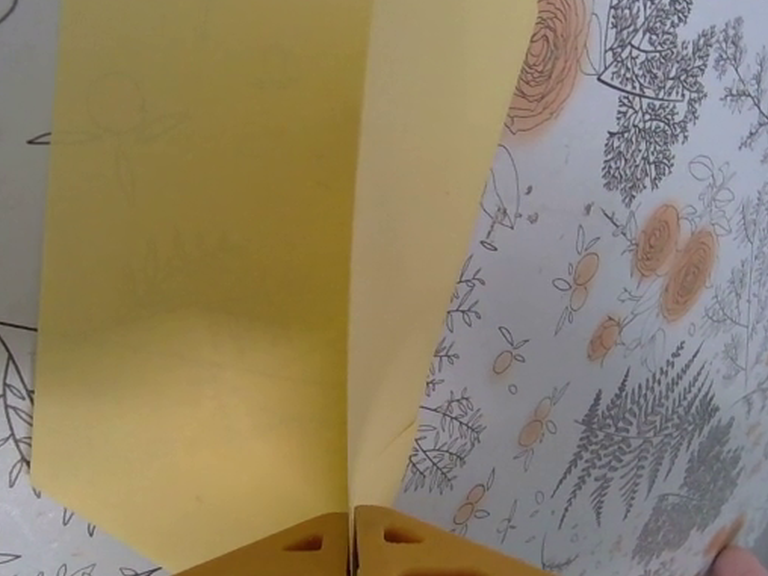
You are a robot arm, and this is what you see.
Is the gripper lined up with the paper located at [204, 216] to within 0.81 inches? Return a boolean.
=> false
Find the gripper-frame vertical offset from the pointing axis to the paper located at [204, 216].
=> 1.7 inches up
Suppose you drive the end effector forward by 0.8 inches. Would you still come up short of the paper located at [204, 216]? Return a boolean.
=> true
